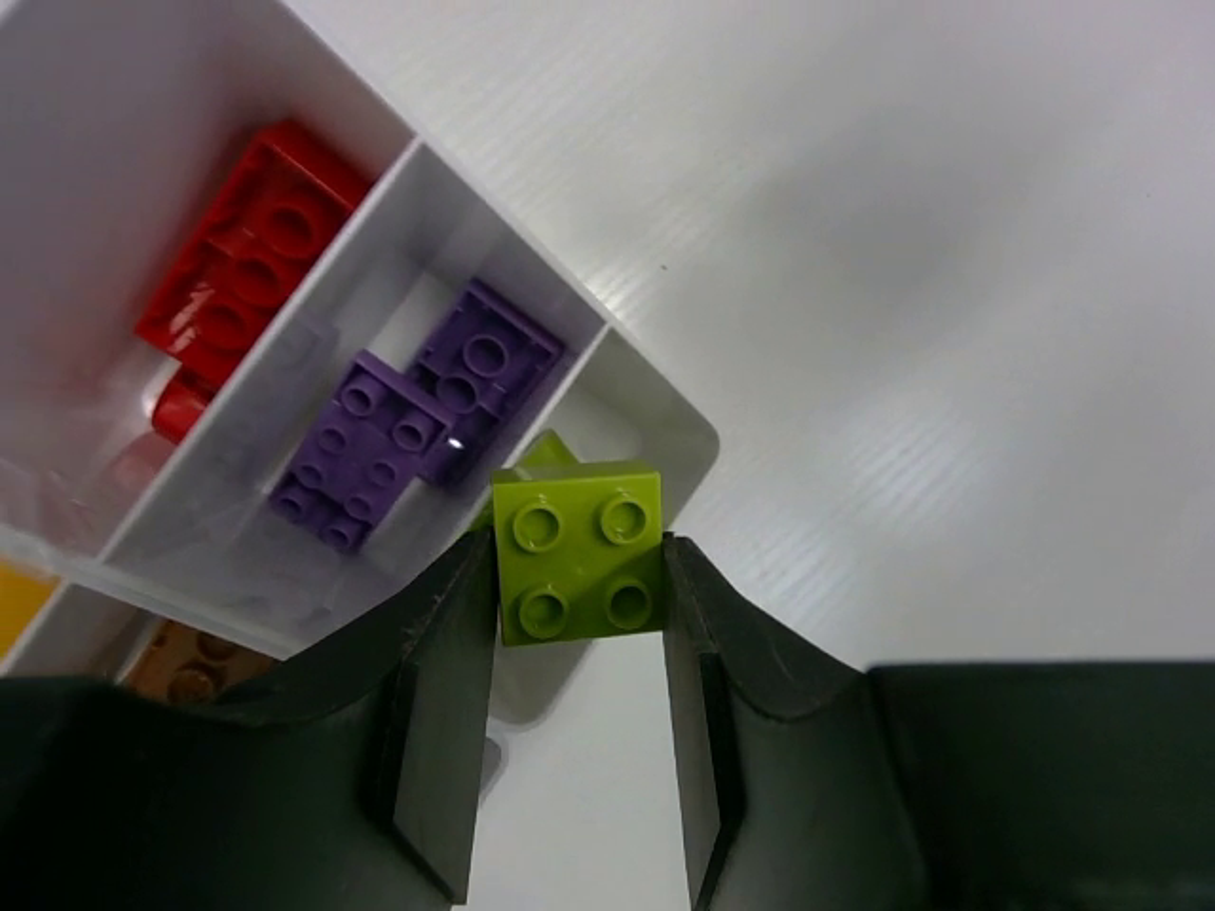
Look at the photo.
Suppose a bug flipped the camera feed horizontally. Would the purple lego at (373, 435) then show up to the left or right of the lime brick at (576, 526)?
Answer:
Right.
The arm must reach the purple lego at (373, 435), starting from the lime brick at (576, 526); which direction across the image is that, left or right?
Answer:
Left.
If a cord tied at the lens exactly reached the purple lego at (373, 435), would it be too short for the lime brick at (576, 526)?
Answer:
No.
